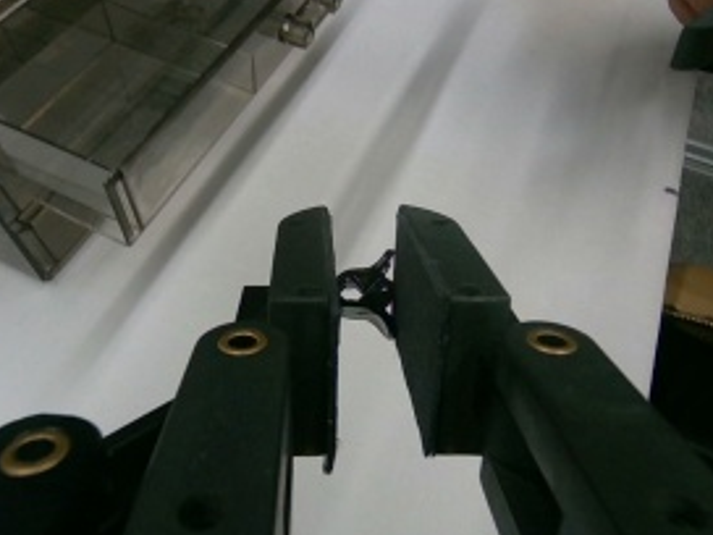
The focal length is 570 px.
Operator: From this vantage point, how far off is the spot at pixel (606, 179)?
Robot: About 11.5 inches
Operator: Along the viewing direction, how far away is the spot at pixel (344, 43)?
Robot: About 13.5 inches
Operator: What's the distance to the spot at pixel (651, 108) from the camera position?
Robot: About 12.7 inches
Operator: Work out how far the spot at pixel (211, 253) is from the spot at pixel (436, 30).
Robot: About 8.0 inches
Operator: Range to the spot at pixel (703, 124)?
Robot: About 50.1 inches
